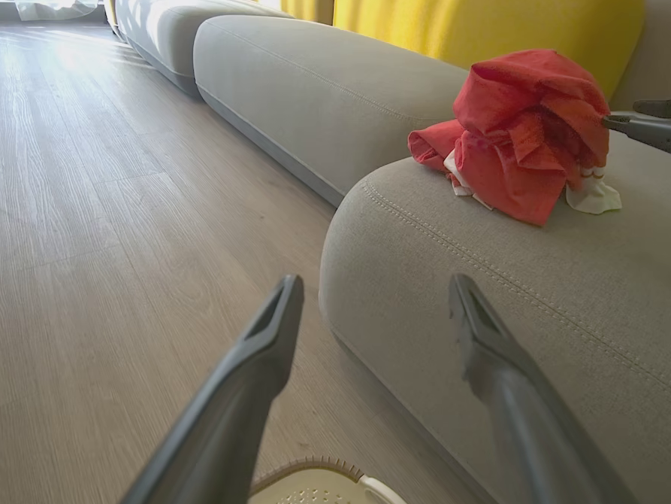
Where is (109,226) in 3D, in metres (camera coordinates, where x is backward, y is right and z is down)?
(-0.915, -0.520, -0.059)

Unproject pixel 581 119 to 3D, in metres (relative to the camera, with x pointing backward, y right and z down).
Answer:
(-0.300, 0.222, -0.120)

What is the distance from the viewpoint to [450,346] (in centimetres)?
37.0

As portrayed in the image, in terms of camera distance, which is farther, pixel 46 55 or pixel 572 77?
pixel 46 55

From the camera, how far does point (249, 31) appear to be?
45.38 inches

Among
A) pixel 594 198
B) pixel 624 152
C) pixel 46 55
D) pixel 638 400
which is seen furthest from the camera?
pixel 46 55

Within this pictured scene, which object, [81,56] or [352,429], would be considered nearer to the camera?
[352,429]

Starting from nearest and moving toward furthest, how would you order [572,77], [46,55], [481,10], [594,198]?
[572,77], [594,198], [481,10], [46,55]

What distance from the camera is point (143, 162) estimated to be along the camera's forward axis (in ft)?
3.854

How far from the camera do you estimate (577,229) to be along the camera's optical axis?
35.3 centimetres

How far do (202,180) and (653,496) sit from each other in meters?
1.139

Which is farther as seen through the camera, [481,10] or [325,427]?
[481,10]

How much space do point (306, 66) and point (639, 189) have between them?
777 mm

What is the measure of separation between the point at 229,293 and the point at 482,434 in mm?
548

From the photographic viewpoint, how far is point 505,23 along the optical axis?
96.9cm

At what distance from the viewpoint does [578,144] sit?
32.7 cm

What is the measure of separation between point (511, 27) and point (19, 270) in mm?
1311

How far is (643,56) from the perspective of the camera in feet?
3.100

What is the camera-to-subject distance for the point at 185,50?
1505mm

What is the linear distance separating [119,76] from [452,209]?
6.640 ft

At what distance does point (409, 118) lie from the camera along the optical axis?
2.319ft

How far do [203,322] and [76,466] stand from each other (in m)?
0.264

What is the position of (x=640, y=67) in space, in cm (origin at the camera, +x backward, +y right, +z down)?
(-95.8, 91.5, -55.9)
